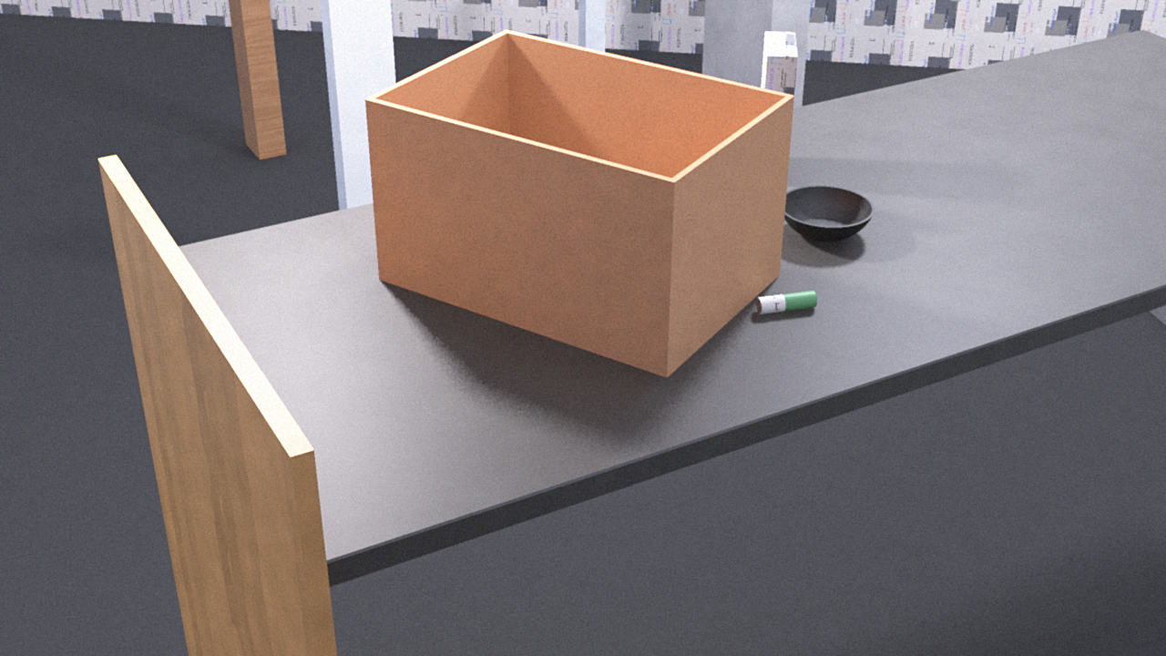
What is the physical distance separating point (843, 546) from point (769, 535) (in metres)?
0.136

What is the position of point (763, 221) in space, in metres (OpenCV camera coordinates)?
(0.198, -0.116, 1.603)

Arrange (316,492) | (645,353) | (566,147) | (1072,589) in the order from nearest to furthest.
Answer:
(316,492), (645,353), (566,147), (1072,589)

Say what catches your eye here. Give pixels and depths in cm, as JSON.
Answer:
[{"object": "bowl", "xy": [827, 212], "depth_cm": 180.9}]

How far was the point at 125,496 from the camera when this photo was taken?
277.7 cm

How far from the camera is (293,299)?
1.637 m

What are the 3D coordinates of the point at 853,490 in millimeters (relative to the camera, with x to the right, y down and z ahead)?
(516, 311, 2798)

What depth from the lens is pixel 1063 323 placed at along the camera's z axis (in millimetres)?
1608

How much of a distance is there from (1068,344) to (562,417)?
212.7 cm

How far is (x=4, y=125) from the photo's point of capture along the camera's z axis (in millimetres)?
4298

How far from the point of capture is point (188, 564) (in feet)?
6.006

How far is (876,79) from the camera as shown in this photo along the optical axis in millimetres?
4630

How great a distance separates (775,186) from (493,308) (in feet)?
1.104

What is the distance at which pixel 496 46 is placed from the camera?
1.734 meters

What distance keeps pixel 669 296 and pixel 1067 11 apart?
11.668 feet

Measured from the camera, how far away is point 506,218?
152.6cm

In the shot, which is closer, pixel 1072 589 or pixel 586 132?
pixel 586 132

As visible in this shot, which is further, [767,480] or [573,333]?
[767,480]
